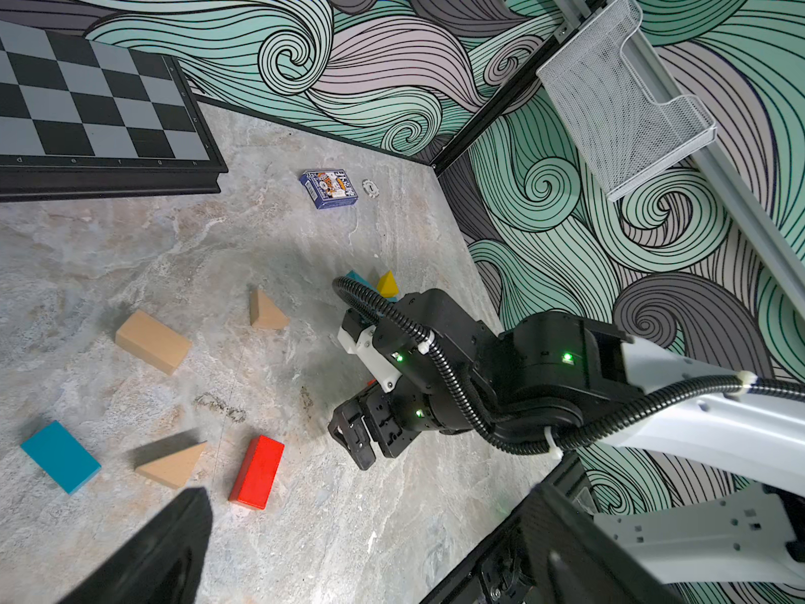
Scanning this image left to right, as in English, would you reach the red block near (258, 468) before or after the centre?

before

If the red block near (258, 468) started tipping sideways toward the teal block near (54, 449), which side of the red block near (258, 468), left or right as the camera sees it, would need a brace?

left

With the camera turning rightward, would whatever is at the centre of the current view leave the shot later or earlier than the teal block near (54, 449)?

later

